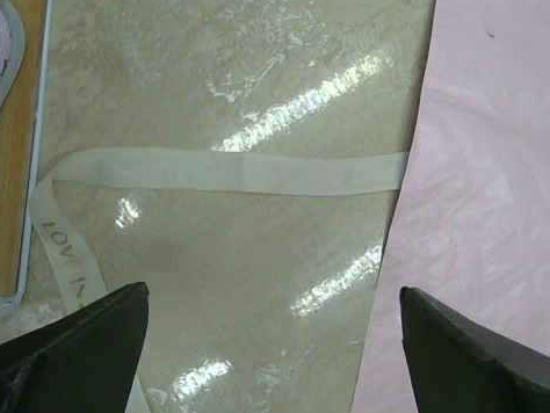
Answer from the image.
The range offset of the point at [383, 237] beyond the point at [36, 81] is 4.6cm.
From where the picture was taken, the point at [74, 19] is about 27.7cm away.
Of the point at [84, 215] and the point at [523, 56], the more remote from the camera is the point at [523, 56].
